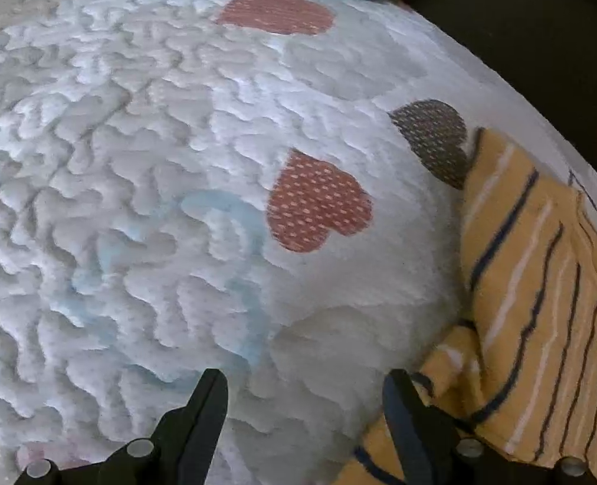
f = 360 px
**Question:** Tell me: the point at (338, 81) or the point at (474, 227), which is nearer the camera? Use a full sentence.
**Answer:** Of the point at (338, 81) and the point at (474, 227), the one in front from the camera's view is the point at (474, 227).

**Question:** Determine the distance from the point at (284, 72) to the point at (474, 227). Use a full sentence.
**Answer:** From the point at (284, 72) to the point at (474, 227) it is 6.2 in.

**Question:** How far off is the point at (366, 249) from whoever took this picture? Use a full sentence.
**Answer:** In camera coordinates, the point at (366, 249) has a depth of 7.6 in.

